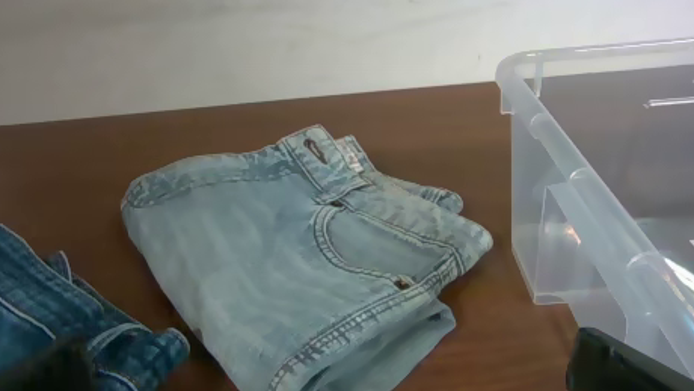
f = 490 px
Q: Estimate the distance from the fingertips to the denim seen at column 305, row 251. Answer in cm. Round it.
A: ~24 centimeters
